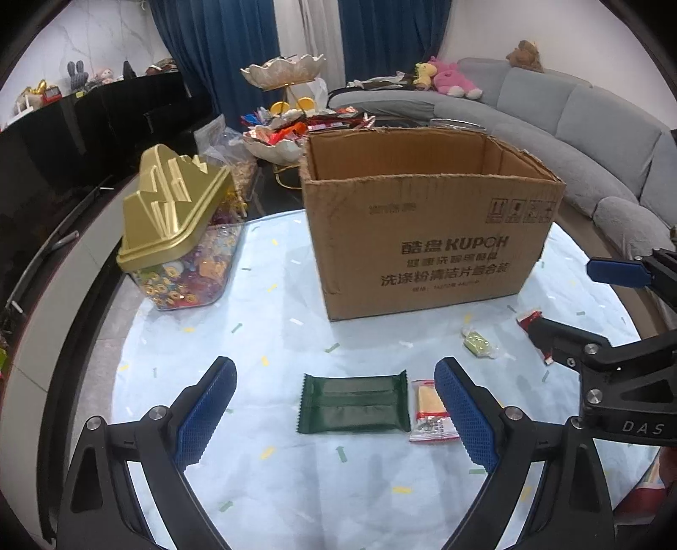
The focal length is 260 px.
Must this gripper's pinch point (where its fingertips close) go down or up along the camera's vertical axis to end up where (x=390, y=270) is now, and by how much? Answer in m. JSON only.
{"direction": "up", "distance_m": 0.049}

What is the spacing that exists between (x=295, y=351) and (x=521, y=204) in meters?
0.25

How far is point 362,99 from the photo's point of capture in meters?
1.50

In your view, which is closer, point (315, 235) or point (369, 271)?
point (315, 235)

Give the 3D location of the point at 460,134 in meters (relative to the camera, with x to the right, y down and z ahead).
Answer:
(0.153, -0.187, 0.252)

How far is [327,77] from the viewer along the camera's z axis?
1.91 m

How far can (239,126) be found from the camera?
6.677 ft

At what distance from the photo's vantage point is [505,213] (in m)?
0.17

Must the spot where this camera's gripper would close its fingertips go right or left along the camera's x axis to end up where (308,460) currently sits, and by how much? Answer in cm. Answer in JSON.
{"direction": "left", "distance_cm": 2.2}

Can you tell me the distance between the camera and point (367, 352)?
23.9cm

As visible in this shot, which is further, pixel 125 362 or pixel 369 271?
pixel 125 362

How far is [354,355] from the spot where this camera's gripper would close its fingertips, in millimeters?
113

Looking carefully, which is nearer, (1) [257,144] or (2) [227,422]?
(2) [227,422]

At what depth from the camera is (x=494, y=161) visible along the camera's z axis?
10.02 inches

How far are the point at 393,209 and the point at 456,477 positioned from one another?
0.21m

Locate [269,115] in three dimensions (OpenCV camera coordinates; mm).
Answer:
(-237, -617, 765)

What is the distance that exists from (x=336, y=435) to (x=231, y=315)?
0.18m

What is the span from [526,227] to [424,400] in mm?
176

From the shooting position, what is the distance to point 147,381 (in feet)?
0.75

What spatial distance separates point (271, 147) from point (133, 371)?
1.361ft

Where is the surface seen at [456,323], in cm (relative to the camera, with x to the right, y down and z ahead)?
(12.6, 3.8, 24.7)

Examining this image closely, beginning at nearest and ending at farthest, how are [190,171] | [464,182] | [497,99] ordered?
[464,182]
[190,171]
[497,99]

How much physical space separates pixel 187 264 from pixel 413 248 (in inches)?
9.35

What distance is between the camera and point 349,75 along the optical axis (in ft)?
6.27

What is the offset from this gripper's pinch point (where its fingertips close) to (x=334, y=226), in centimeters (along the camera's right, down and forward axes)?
(0.0, -7.7, 4.8)

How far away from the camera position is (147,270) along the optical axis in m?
0.25

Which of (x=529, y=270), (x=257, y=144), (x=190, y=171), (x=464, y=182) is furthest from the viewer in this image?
(x=257, y=144)
